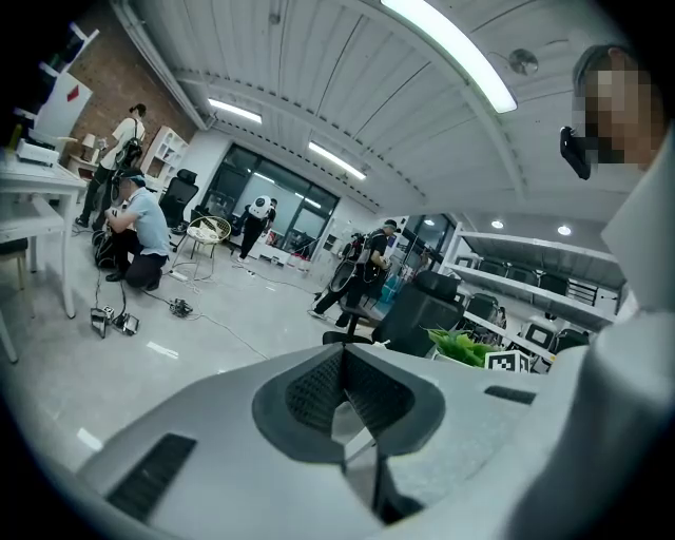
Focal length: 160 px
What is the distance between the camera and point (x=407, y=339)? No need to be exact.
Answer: Approx. 94 cm.
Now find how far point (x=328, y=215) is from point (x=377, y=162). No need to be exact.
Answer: Approx. 197 cm.
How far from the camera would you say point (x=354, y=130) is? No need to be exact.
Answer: Approx. 203 cm.
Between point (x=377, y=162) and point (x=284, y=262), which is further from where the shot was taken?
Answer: Point (x=284, y=262).
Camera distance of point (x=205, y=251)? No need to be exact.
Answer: Approx. 229 cm.
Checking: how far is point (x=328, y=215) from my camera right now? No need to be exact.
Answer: Approx. 416 cm.
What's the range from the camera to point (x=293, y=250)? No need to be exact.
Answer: Approx. 416 cm.
